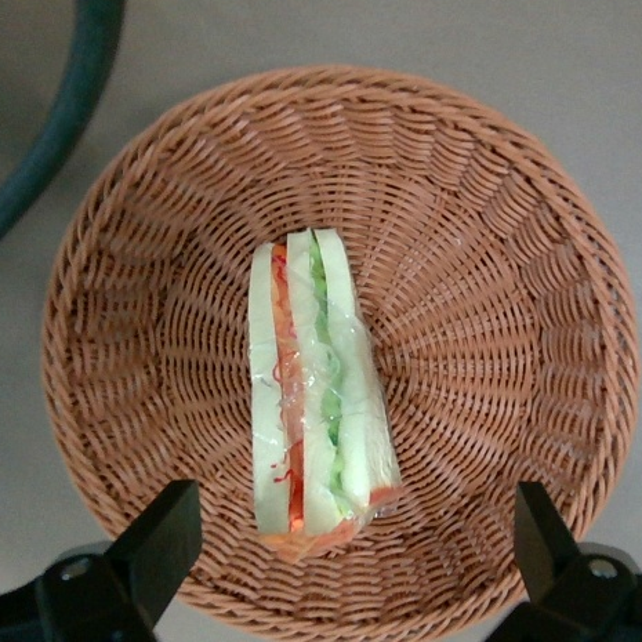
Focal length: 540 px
(1) In this image, how far are the gripper's fingertips from the basket @ x=488, y=269? I need it in mm. A rough figure will do.
Solution: 159 millimeters.
(2) In this image, how far are the gripper's fingertips from the sandwich @ x=325, y=461? I need it in mm. A rough figure will do.
Solution: 42 millimeters.
